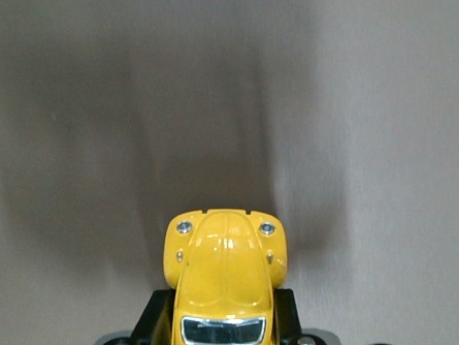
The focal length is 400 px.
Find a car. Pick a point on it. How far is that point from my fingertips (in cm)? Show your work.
Where the fingertips would meet: pixel (223, 308), depth ≈ 16.4 cm
Car: pixel (223, 254), depth ≈ 14.1 cm
Ahead = object depth − fingertip depth = 14.1 − 16.4 = -2.3 cm
Right of the fingertips ≈ 0.1 cm
Down from the fingertips ≈ -2.7 cm
Straight-line distance = √(ahead² + right² + down²) = √((-2.3)² + 0.1² + (-2.7)²) = 3.5 cm
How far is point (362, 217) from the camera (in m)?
0.169
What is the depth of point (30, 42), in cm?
16.1
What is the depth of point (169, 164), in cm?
16.8
